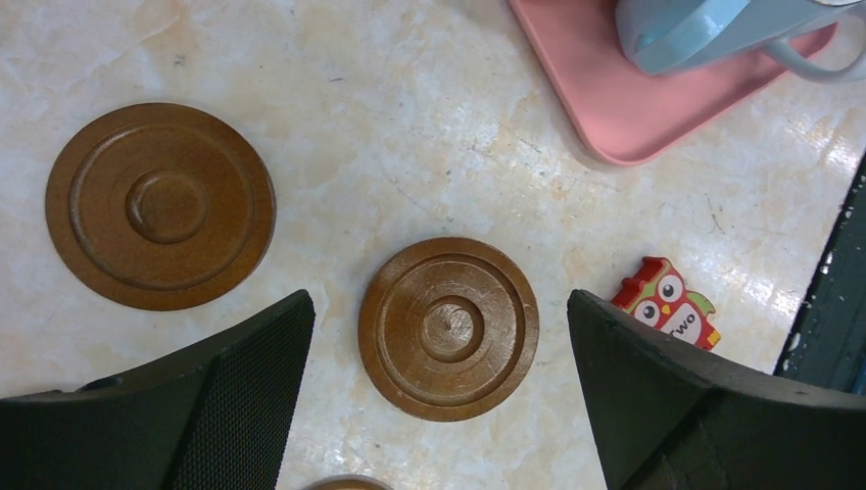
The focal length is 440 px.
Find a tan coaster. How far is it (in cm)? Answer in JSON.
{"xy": [160, 193], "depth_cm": 23.4}
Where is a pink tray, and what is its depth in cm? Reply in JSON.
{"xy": [635, 111], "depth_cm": 29.3}
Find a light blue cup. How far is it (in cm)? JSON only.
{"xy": [680, 35], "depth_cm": 22.0}
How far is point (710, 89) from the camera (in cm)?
30.3
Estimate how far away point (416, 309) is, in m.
0.26
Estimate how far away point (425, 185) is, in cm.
26.7
